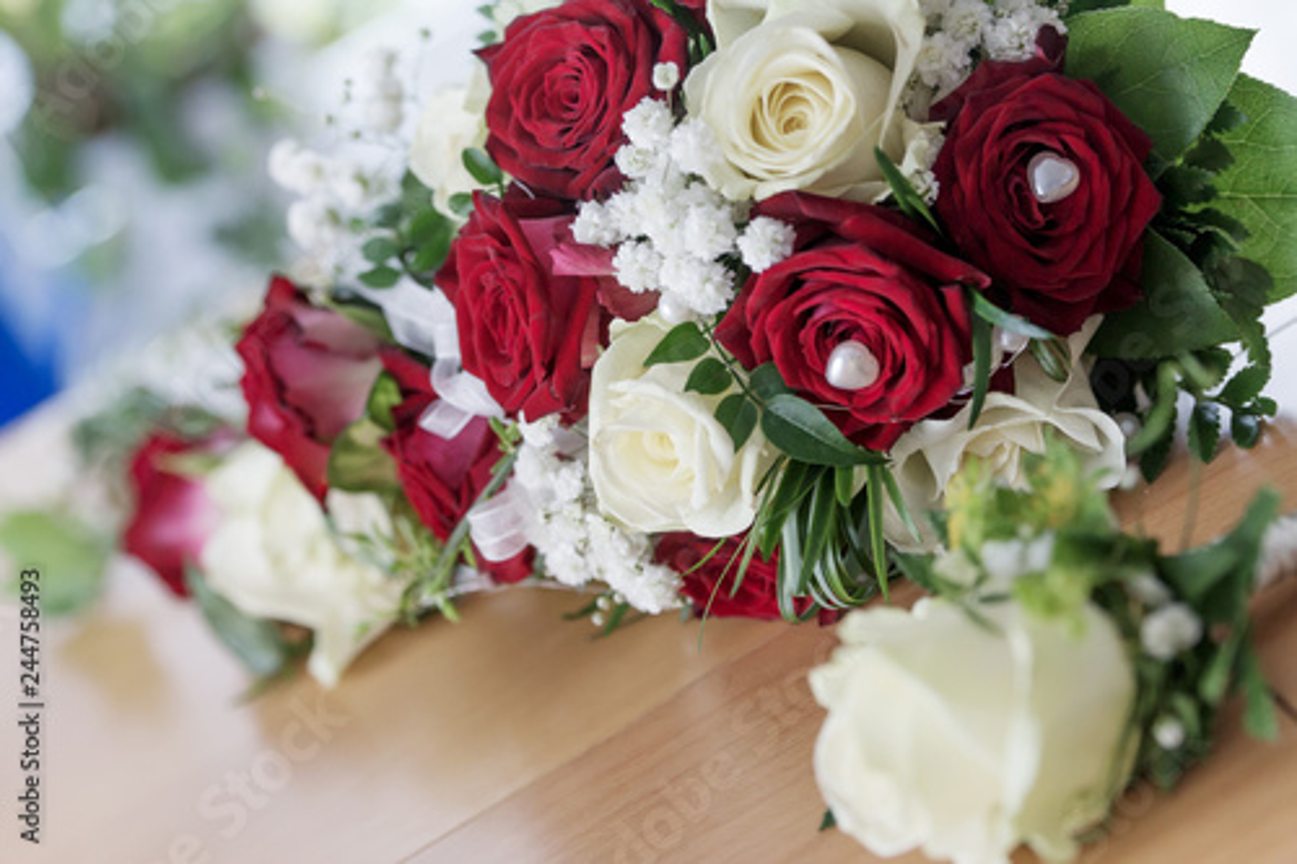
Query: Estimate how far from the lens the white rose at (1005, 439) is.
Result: Approx. 19.9 inches.
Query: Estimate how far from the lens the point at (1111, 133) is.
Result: Approx. 18.5 inches.
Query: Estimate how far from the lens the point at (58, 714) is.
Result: Approx. 27.0 inches.
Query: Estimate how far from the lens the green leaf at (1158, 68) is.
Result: Approx. 19.3 inches.
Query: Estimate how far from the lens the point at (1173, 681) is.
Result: Approx. 16.3 inches.
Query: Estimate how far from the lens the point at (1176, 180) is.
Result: Approx. 19.5 inches.
